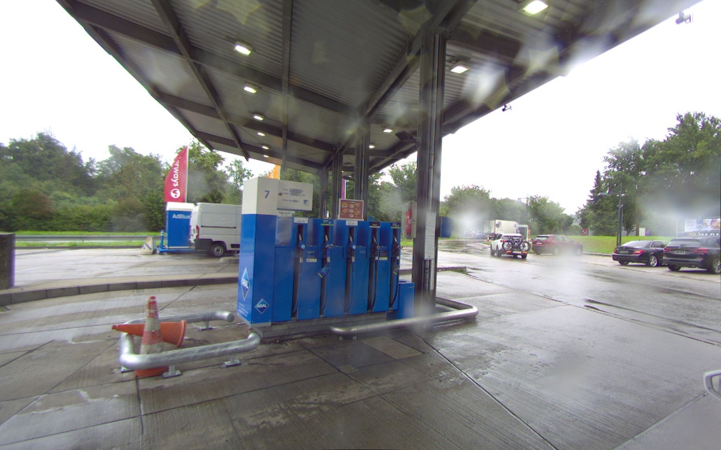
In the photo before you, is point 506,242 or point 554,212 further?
point 554,212

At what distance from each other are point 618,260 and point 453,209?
54.2 metres

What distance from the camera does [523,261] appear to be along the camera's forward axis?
22873 mm

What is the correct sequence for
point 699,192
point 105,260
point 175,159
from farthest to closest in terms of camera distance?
point 699,192, point 175,159, point 105,260

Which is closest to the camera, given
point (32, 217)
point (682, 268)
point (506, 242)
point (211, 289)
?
point (211, 289)

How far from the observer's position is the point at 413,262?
6.41m

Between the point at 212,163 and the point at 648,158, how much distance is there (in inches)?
2026

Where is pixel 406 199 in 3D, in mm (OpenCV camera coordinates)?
(753, -478, 6429)

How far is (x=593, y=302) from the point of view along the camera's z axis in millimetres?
7874

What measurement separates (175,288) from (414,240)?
5.37 m

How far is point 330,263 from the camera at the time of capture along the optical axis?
514cm

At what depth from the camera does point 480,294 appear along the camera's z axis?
8245mm

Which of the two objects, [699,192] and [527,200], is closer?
[699,192]

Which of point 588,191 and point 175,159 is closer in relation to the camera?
point 175,159

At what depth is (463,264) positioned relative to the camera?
14291 mm

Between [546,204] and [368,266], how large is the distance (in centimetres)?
8115

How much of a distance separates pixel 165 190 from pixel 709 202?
195 feet

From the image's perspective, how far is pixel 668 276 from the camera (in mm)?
13267

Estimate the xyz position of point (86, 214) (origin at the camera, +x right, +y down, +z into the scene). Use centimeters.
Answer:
(-2780, -127, 3708)

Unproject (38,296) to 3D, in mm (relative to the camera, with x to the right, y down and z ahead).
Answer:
(-6158, 1262, 7018)

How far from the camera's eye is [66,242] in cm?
2090

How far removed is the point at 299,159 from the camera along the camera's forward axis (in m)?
22.8

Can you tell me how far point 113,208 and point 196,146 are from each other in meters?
10.9
